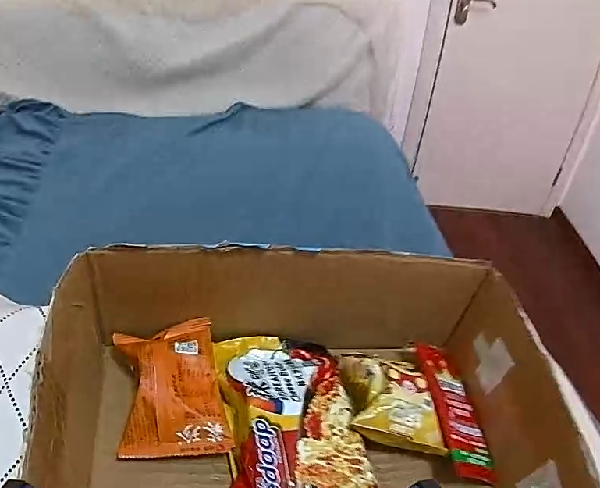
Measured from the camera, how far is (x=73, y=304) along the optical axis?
0.290 m

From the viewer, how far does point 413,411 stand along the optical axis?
12.99 inches

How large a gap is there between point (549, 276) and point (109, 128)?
5.805 feet

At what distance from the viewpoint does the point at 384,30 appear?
57.01 inches

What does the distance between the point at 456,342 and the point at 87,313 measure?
0.306 m

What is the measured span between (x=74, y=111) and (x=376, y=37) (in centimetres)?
99.3

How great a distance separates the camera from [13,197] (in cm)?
109.0

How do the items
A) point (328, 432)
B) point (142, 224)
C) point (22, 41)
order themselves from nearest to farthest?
1. point (328, 432)
2. point (142, 224)
3. point (22, 41)

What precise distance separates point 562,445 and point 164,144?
1.242 metres

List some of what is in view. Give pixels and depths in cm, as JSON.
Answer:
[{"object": "white door", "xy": [536, 12], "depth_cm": 149.4}, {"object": "blue bedsheet", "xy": [200, 183], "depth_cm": 116.7}]

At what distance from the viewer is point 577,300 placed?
179.0 centimetres

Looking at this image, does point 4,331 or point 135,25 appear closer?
point 4,331

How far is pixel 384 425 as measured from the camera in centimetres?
31.7

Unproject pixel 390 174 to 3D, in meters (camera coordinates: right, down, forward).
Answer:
(0.249, -0.195, 1.297)

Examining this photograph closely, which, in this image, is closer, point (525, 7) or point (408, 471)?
point (408, 471)

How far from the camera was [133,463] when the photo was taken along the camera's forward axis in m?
0.286

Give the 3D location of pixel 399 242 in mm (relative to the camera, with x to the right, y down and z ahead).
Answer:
(225, -9, 1080)

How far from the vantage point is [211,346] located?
345 mm
